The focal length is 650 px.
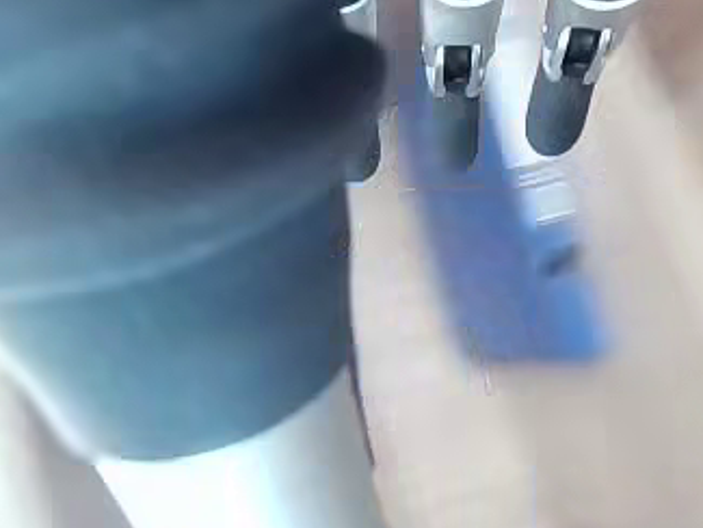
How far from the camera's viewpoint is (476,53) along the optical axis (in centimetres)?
16.7

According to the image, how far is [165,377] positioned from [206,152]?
0.067ft

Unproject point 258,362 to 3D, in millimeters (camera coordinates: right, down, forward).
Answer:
(-9, 9, 62)

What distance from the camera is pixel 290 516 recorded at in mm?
67

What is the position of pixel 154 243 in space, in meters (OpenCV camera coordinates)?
(-0.015, -0.001, 0.052)

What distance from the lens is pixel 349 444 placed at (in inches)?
2.78

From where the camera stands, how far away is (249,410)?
0.062 metres

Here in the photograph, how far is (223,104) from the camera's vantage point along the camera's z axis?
52 mm

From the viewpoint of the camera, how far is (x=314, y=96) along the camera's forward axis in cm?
5.7

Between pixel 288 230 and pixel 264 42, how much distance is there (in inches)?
0.61

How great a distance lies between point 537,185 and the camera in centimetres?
49.5

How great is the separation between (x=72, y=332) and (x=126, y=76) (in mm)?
22

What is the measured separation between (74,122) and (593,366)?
0.485 metres

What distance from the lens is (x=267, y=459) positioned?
0.208 ft

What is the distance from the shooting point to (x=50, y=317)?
55 mm

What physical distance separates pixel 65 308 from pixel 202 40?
0.079ft

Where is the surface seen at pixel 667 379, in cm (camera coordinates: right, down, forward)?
(20.4, 7.5, 40.7)
